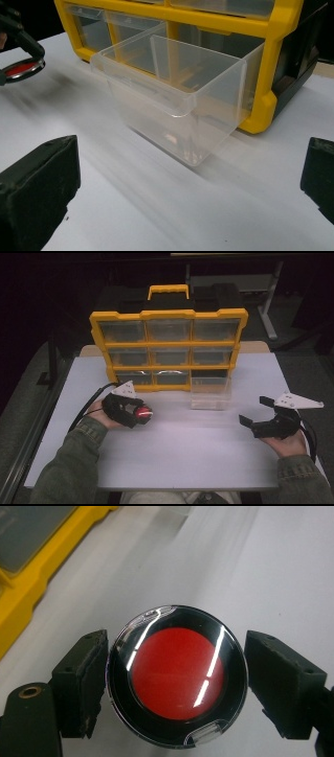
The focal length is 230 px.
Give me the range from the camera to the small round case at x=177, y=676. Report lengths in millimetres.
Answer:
85
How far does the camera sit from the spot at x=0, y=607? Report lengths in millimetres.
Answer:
154
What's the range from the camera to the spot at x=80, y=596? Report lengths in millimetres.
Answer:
191
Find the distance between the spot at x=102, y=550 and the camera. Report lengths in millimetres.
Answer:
213
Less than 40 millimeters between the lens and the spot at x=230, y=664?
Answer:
Nope.
